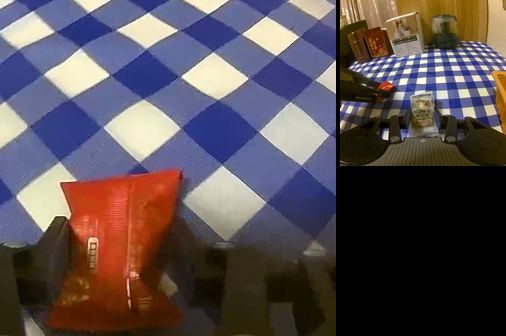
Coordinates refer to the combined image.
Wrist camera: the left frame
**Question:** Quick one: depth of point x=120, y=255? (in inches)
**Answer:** 5.6 in from the camera.

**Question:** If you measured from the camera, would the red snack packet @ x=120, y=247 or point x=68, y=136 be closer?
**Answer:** That would be the red snack packet @ x=120, y=247.

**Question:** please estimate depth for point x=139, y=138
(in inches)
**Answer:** 8.1 in, roughly.

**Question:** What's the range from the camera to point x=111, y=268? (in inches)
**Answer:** Roughly 5.6 in.

